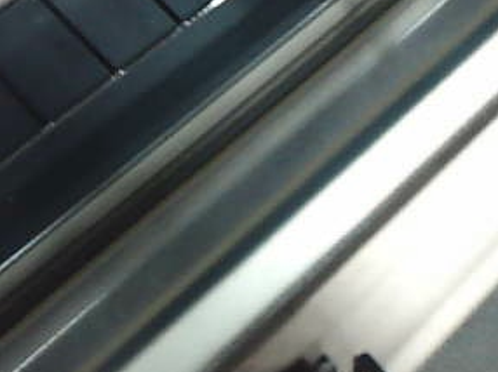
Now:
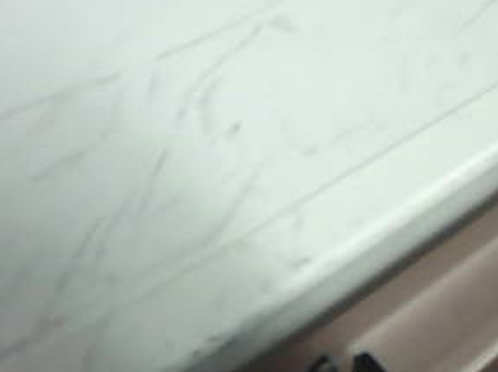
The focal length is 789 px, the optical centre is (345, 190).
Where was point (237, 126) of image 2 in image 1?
out of view
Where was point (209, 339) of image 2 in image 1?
out of view
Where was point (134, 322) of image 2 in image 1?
out of view
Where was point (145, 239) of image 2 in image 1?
out of view
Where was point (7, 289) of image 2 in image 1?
out of view
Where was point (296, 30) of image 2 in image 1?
out of view
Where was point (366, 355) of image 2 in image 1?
on the gripper
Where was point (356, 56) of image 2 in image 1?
out of view
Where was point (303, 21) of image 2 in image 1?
out of view
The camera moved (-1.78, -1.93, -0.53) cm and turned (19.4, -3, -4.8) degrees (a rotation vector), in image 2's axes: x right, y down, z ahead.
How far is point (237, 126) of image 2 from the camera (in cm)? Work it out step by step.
In image 1: out of view, so can't triangulate
Depth ~ 14.6 cm
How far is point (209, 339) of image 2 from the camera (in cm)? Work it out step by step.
In image 1: out of view, so can't triangulate
Depth ~ 12.2 cm
